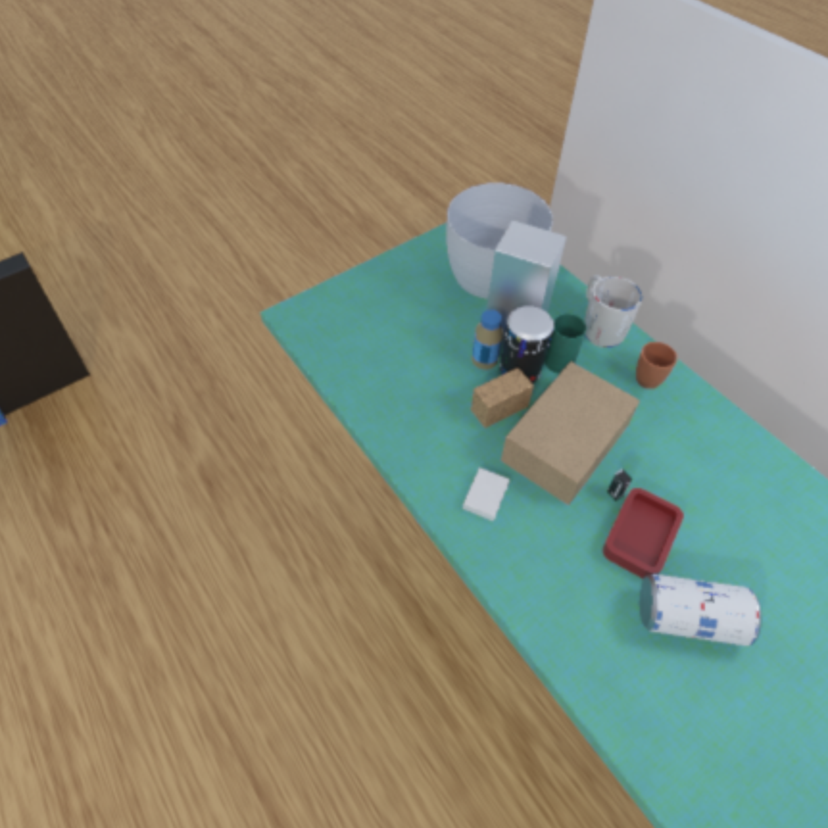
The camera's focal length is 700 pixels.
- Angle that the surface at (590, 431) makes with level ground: 0 deg
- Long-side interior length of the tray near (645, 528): 9.3cm
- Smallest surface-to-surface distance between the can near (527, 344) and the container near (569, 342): 1.0cm
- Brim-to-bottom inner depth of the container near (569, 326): 8.6cm
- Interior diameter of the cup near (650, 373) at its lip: 4.7cm
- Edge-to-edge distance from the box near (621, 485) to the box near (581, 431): 2.9cm
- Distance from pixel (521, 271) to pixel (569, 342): 13.6cm
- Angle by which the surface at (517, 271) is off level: 90 deg
